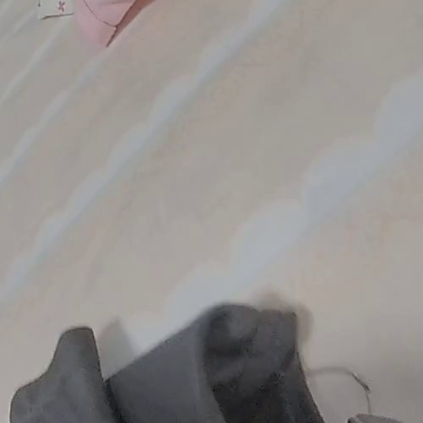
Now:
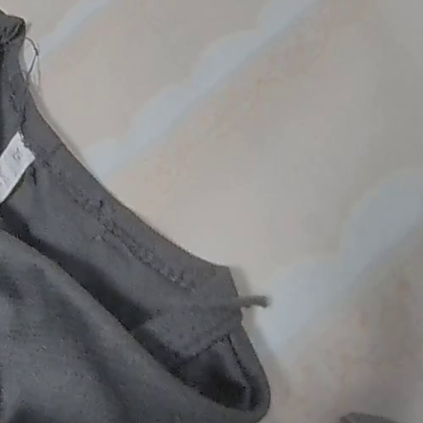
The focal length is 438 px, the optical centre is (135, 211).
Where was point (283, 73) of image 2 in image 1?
out of view
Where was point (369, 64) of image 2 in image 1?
out of view
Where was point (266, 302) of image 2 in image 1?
out of view
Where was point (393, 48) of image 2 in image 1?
out of view
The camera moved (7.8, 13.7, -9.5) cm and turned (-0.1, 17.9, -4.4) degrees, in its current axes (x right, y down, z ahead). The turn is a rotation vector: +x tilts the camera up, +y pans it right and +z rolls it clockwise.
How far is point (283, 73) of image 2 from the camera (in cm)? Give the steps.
Match in image 1: out of view, so can't triangulate
Depth by eye: about 12.6 cm
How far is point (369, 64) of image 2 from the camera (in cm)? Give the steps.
Match in image 1: out of view, so can't triangulate
Depth by eye: about 11.5 cm
